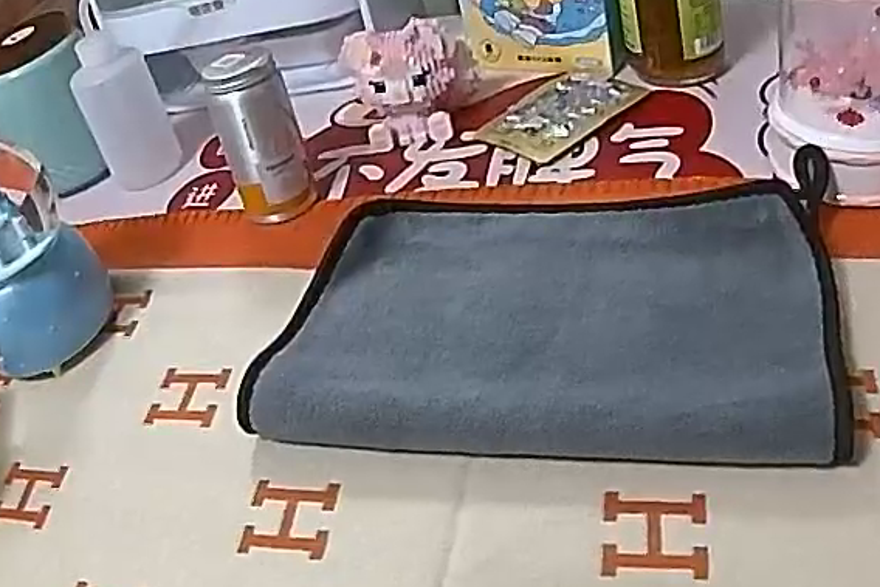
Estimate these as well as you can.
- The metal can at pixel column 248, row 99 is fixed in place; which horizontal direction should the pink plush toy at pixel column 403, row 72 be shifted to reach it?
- left
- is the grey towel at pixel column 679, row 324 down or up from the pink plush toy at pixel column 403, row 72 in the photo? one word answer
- down
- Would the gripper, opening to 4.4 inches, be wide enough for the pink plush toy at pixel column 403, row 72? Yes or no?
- yes
